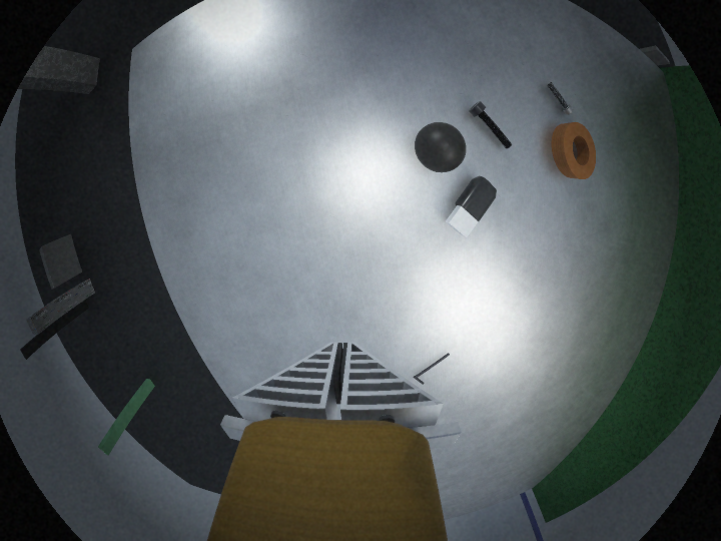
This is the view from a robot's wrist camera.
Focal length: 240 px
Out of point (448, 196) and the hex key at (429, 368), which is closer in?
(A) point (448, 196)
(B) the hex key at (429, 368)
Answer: A
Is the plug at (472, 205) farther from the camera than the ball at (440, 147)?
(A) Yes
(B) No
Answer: A
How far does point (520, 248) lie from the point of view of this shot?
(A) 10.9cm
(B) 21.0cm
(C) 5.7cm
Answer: B
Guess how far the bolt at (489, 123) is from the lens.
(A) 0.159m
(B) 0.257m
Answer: A
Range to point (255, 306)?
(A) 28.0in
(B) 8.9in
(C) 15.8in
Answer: B
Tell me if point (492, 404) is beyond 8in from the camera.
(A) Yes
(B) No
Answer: A
